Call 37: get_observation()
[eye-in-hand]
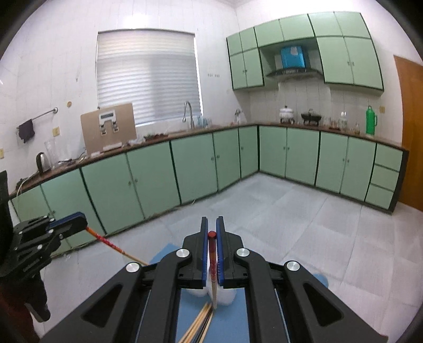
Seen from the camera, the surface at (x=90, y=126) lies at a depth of 1.15 m.
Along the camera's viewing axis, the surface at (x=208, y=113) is 2.32 m out.
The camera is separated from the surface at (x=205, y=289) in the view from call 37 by 0.35 m.
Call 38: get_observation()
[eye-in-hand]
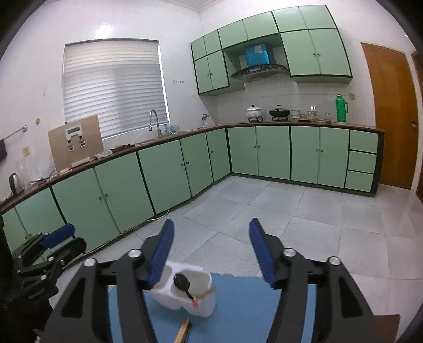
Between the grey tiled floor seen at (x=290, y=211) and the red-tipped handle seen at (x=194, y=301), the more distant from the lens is the grey tiled floor.
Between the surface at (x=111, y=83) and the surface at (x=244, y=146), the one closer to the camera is the surface at (x=111, y=83).
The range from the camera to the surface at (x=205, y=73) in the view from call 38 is 2.25 m.
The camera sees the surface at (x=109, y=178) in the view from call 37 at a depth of 1.21 m.
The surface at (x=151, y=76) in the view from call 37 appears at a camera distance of 1.65 m.
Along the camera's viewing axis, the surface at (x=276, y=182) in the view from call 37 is 2.15 m out.
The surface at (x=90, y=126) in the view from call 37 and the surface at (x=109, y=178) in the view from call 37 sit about 0.55 m from each other.
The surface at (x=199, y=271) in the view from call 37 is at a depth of 0.07 m.
